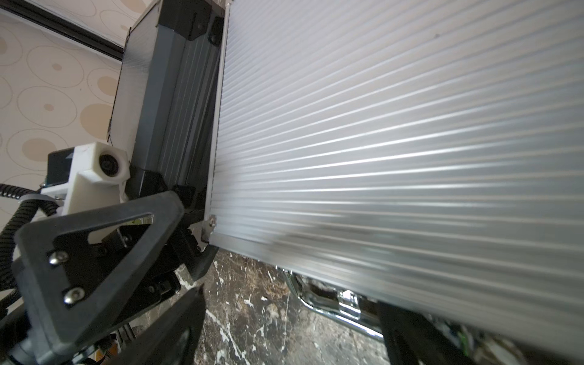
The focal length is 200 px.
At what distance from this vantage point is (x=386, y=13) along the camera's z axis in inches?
3.22

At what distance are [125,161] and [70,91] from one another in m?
0.659

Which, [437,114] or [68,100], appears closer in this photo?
[437,114]

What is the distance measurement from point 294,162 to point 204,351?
277 millimetres

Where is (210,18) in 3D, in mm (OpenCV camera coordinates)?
(-78, -147, 197)

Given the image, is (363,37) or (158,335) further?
(363,37)

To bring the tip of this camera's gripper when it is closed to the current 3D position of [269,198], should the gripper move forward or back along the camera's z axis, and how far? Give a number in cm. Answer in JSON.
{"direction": "forward", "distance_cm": 2.0}

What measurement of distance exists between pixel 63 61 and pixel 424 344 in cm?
94.1

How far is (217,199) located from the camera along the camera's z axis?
0.505 ft

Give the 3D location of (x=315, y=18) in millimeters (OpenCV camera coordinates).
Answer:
(13, -80, 107)

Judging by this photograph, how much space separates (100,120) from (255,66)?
0.759m

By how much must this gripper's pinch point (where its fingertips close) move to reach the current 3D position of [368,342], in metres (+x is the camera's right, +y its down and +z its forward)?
(0.048, 0.042, 0.031)

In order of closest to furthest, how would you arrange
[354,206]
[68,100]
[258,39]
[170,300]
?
[354,206]
[258,39]
[170,300]
[68,100]

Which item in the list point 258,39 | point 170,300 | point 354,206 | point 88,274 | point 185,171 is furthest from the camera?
point 170,300

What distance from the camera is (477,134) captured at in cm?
6.0

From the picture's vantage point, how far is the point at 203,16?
0.636 feet

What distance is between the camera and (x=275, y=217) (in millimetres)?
111

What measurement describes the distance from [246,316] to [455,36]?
24.3 centimetres

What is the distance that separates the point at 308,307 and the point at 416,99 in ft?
0.491

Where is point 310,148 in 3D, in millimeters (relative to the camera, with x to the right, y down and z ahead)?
(10, -15, 100)

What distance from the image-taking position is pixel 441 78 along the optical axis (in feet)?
0.220

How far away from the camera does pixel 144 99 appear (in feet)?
0.643

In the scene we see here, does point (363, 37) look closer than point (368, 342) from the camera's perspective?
Yes

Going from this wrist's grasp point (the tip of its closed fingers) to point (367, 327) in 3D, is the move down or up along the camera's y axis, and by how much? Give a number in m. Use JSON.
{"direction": "down", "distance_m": 0.034}

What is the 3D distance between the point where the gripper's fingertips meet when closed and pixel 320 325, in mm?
76

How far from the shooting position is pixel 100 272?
117 millimetres

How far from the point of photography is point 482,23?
6.2cm
